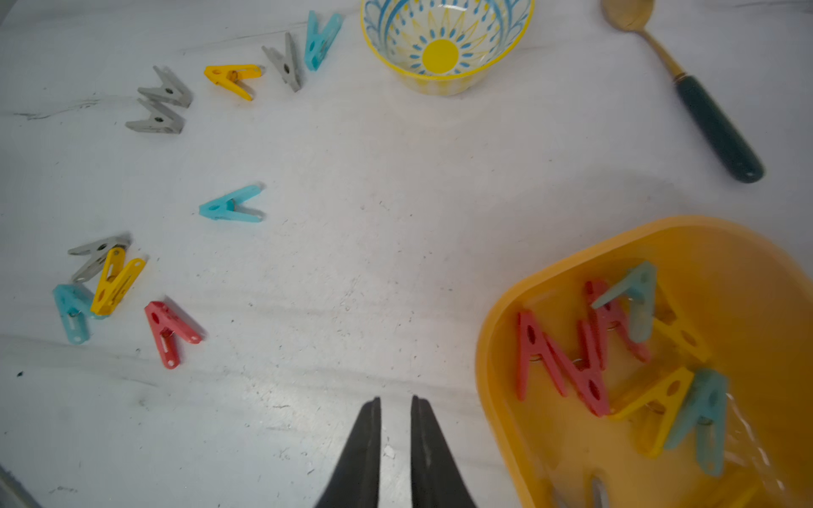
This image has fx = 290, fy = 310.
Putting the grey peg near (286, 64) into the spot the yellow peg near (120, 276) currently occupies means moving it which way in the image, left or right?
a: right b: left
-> b: left
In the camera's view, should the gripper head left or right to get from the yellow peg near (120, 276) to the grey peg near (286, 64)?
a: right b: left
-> a: right
